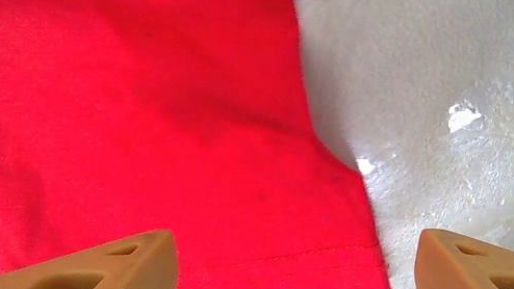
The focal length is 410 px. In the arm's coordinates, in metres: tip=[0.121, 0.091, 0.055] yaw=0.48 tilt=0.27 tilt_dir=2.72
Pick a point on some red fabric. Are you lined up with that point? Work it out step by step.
Red fabric: at (135, 97)
Where the gripper would land: (321, 169)
Gap right in the picture: about -0.064 m
Gap up in the picture: about 0.023 m
Picture right, in the arm's axes = (cos(yaw), sin(yaw)) = (cos(0.48), sin(0.48)) = (0.887, 0.462)
Picture up, in the arm's axes = (-sin(yaw), cos(yaw)) = (-0.462, 0.887)
Move = gap right * picture right + gap up * picture up = -0.064 * (0.887, 0.462) + 0.023 * (-0.462, 0.887) = (-0.067, -0.009) m
Target = tip + move = (0.121, 0.091) + (-0.067, -0.009) = (0.054, 0.082) m
Length of the move = sqrt((-0.067)^2 + (-0.009)^2) = 0.068 m
Lined up (within 0.02 m)? 0.068 >= 0.02, so no
